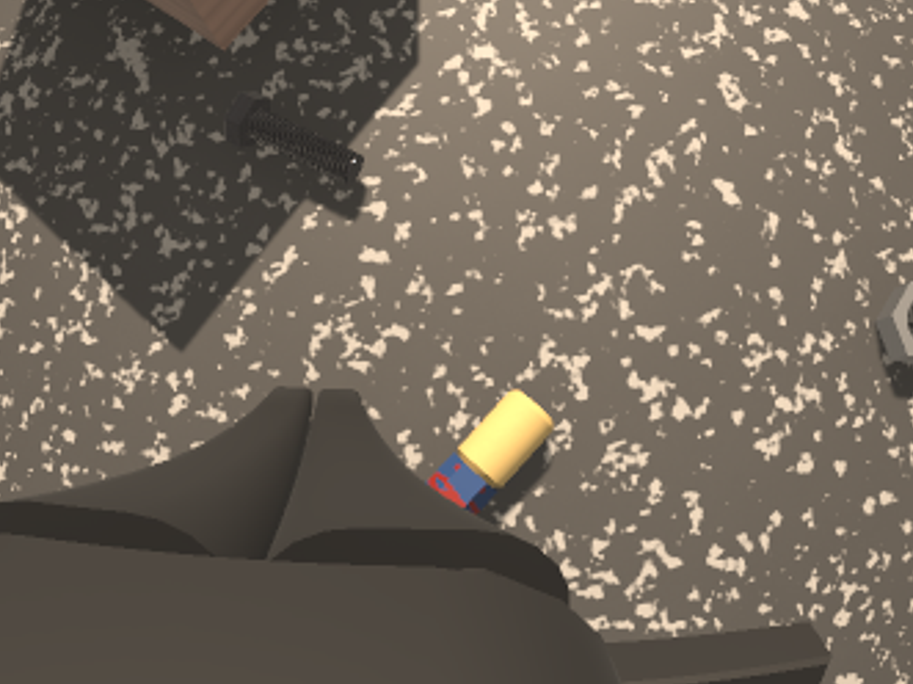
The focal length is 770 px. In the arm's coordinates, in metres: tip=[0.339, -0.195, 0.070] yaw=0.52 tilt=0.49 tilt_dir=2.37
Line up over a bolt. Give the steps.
Bolt: at (288, 139)
Spot straight below the gripper: (321, 401)
Offset right in the picture ≈ -0.007 m
Offset up in the picture ≈ 0.044 m
Picture right, in the arm's axes = (cos(yaw), sin(yaw)) = (cos(0.52), sin(0.52)) = (0.868, 0.497)
Picture up, in the arm's axes = (-sin(yaw), cos(yaw)) = (-0.497, 0.868)
Move = offset right · picture right + offset up · picture up = -0.007 · (0.868, 0.497) + 0.044 · (-0.497, 0.868) = (-0.028, 0.035) m
New position = tip + move = (0.339, -0.195) + (-0.028, 0.035) = (0.311, -0.160) m
Length of the move = √((-0.028)² + 0.035²) = 0.045 m
Already lined up (within 0.02 m)? 0.045 ≥ 0.02, so no
